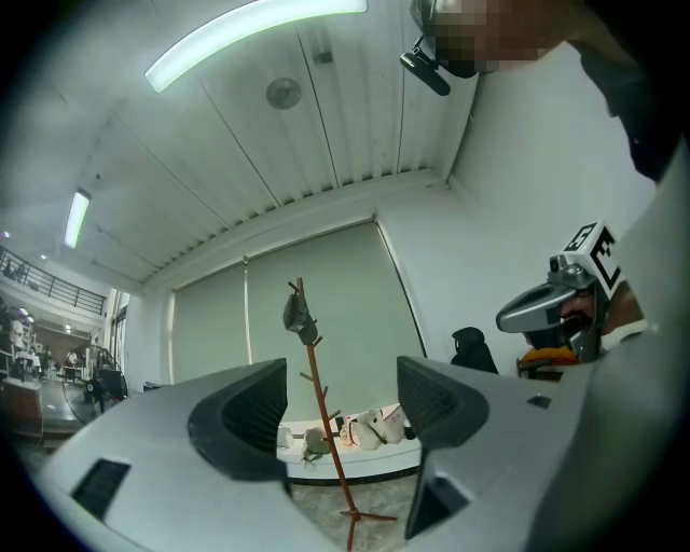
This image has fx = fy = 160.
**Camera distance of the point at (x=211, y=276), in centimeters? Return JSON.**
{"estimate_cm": 199.8}

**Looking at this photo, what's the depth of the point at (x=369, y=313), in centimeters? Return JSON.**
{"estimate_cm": 152.8}

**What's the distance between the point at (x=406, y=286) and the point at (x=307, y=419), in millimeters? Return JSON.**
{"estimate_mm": 1632}

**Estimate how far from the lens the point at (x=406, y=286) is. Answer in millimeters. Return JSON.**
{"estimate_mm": 1525}

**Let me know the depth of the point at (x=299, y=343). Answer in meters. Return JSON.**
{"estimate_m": 1.519}

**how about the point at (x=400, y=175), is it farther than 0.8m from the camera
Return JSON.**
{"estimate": true}

